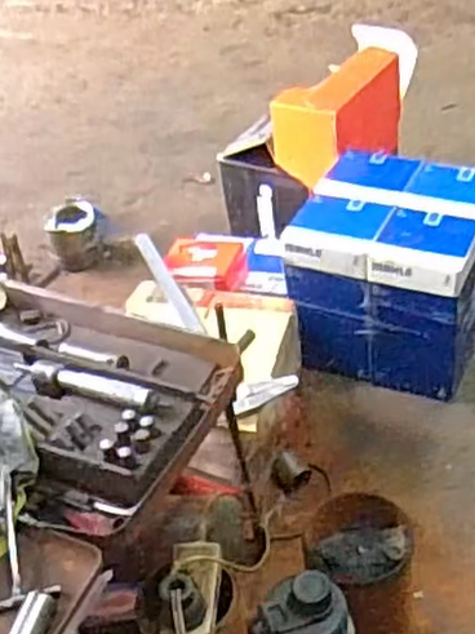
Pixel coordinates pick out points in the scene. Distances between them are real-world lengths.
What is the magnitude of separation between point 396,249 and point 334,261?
0.08 meters

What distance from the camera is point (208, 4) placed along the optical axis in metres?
2.38

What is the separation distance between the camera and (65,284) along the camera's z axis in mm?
1453

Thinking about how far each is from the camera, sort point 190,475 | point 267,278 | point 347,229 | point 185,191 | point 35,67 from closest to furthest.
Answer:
point 190,475 < point 347,229 < point 267,278 < point 185,191 < point 35,67

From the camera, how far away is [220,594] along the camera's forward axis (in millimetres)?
745

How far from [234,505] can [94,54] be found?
1553mm

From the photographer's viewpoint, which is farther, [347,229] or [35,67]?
[35,67]

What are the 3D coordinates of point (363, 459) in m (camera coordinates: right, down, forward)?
(0.165, 0.186, 1.071)

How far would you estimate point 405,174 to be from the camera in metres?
1.16

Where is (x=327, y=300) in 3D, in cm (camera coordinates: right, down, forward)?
(12.0, -2.0, 111.6)

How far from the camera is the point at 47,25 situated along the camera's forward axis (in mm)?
2345

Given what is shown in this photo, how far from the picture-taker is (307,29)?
2.18 m

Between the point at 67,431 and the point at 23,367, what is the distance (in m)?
0.10

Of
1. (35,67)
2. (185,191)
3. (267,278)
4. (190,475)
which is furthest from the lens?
(35,67)

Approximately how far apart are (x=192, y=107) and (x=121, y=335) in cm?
125.0

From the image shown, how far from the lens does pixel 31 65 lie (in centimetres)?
216.1

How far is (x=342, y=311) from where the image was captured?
111.7 centimetres

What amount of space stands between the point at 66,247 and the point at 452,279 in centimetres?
71.9

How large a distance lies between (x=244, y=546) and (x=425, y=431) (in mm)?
333

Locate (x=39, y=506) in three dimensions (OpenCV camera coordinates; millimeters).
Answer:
(-141, 136, 595)

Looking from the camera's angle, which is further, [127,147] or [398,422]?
[127,147]

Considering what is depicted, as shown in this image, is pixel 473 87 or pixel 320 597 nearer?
pixel 320 597

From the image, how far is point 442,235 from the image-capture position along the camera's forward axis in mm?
1050
